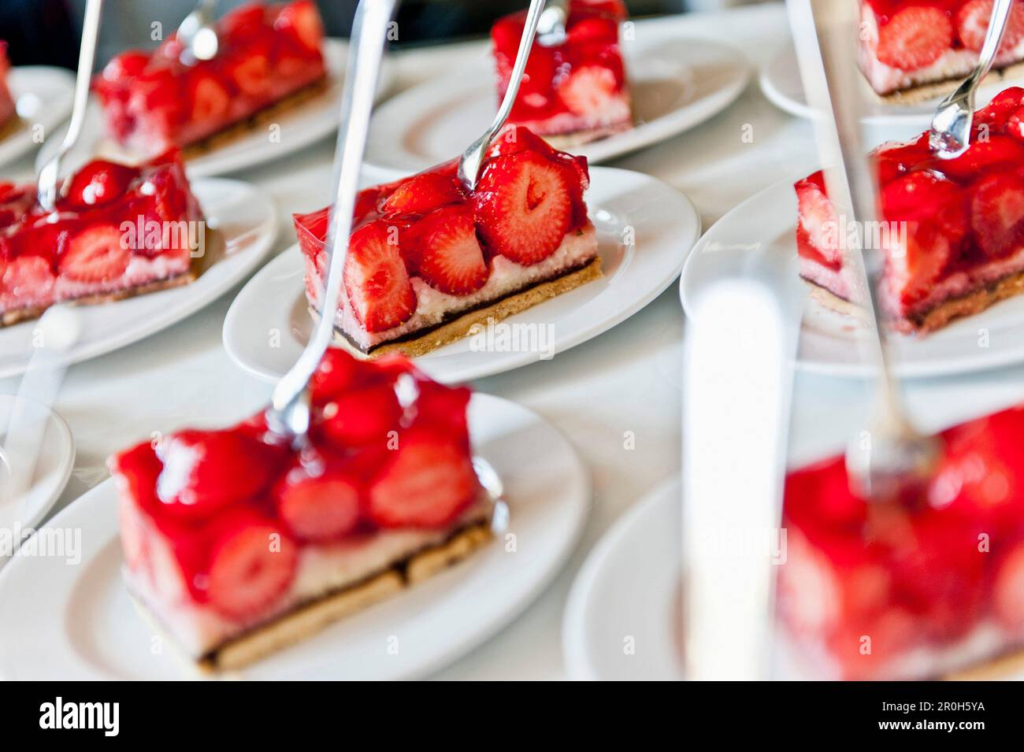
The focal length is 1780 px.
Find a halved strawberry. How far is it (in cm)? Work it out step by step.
Location: (211, 471)
Endpoints: (157, 484), (277, 455)
Span in the image = sqrt((277 - 157)^2 + (484 - 455)^2) = 123 px
Physical span ≈ 3.6 cm
Distance = focal length * physical span / span in the image = 1780 * 3.6 / 123 = 52.1 cm
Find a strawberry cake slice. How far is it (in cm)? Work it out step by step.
Location: (301, 512)
Endpoints: (129, 585), (467, 441)
Span in the image = sqrt((467 - 129)^2 + (585 - 441)^2) = 367 px
Physical span ≈ 10.8 cm
Distance = focal length * physical span / span in the image = 1780 * 10.8 / 367 = 52.4 cm
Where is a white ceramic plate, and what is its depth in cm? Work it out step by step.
Location: (556, 314)
Endpoints: (228, 347), (699, 232)
Span in the image = sqrt((699 - 228)^2 + (347 - 232)^2) = 485 px
Physical span ≈ 18.3 cm
Distance = focal length * physical span / span in the image = 1780 * 18.3 / 485 = 67.2 cm
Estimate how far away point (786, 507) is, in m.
0.469
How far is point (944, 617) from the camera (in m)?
0.461
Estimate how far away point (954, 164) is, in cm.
60.8
